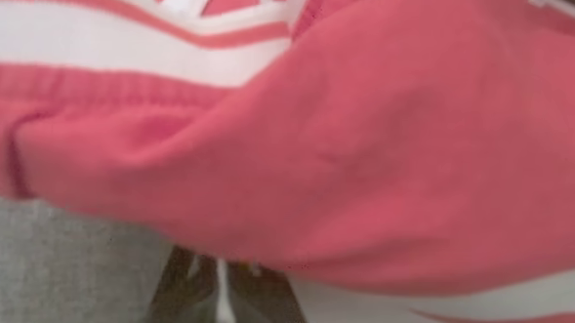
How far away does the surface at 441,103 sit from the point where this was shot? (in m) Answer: Approx. 0.079 meters.
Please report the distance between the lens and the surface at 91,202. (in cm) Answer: Approx. 6.6 centimeters.
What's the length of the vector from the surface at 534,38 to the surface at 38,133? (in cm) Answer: Approx. 10.4 centimeters.
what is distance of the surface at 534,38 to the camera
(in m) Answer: Approx. 0.113 meters.
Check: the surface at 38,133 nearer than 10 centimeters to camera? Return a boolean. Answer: True
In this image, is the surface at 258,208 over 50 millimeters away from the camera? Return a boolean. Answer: True
